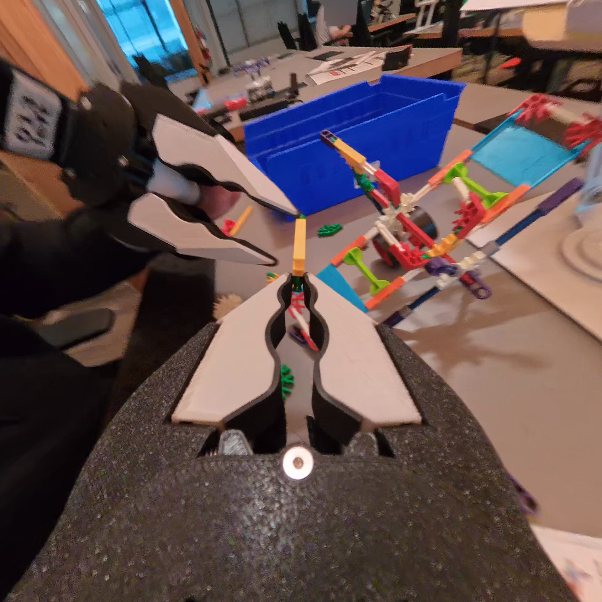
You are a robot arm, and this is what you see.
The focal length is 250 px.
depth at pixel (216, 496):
0.046 meters
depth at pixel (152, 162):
0.173 meters
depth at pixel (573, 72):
1.787 meters
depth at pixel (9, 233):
0.287 meters
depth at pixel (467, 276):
0.190 meters
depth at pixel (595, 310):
0.205 meters
